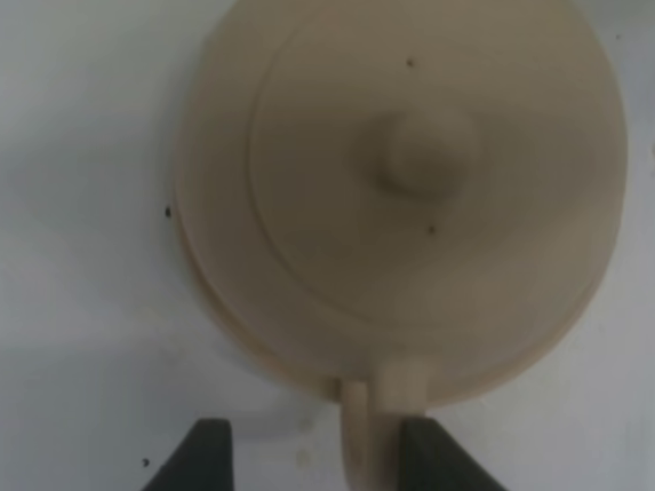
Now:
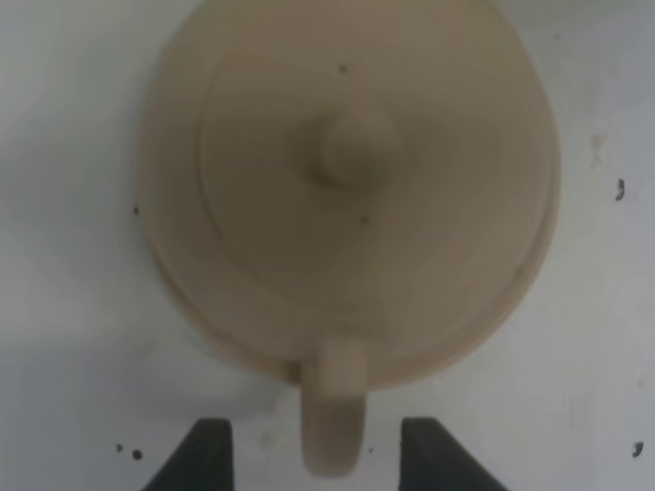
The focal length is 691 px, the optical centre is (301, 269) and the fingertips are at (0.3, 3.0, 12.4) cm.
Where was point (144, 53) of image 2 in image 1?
[176, 48]
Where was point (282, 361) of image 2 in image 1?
[325, 377]
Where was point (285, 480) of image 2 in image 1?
out of view
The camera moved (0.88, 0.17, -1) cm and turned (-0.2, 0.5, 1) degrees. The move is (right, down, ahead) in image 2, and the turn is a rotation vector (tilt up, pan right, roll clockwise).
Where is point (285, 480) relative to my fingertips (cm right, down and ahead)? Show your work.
Match in image 1: out of view, so can't triangulate
Depth by eye ≈ 19.5 cm
Right of the camera = (x − centre x) × depth / focal length = (285 − 301) × 19.5 / 691 = -0.5 cm
Down from the camera = (y − centre y) × depth / focal length = (480 − 269) × 19.5 / 691 = 6.0 cm
Offset = (right, down, depth) − fingertips = (-0.5, 6.0, 19.5) − (0.3, 3.0, 12.4) = (-0.8, 3.0, 7.1) cm
Between the fingers? no
